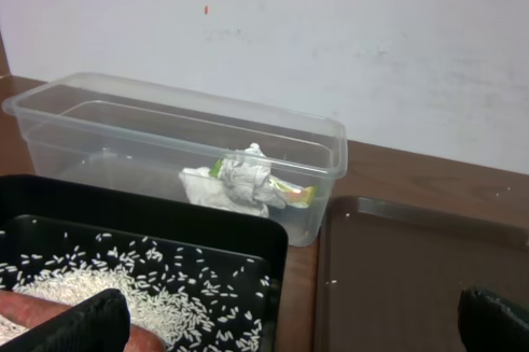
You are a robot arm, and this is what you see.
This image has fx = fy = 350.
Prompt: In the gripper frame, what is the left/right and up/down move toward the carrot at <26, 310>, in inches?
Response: left by 6.8 in, then down by 4.1 in

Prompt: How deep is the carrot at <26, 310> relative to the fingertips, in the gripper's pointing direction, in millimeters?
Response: 96 mm

